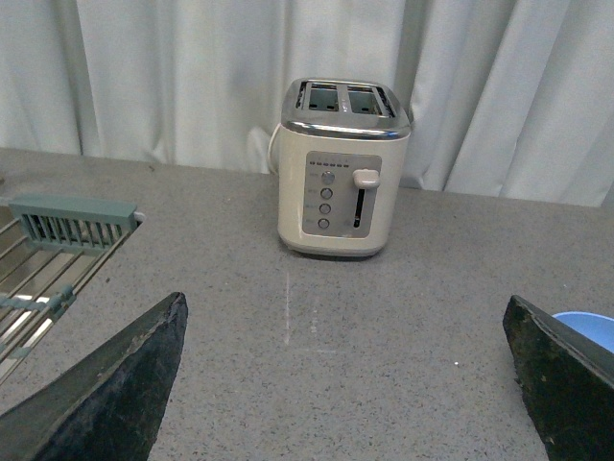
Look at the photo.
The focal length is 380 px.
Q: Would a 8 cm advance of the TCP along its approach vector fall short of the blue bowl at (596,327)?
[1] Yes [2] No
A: [1] Yes
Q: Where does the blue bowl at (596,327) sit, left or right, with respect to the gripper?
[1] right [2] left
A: [1] right
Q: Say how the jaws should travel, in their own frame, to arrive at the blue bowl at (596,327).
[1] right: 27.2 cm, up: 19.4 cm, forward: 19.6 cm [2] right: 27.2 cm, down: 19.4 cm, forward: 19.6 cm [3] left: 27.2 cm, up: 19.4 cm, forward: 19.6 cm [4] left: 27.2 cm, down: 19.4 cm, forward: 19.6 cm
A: [2] right: 27.2 cm, down: 19.4 cm, forward: 19.6 cm
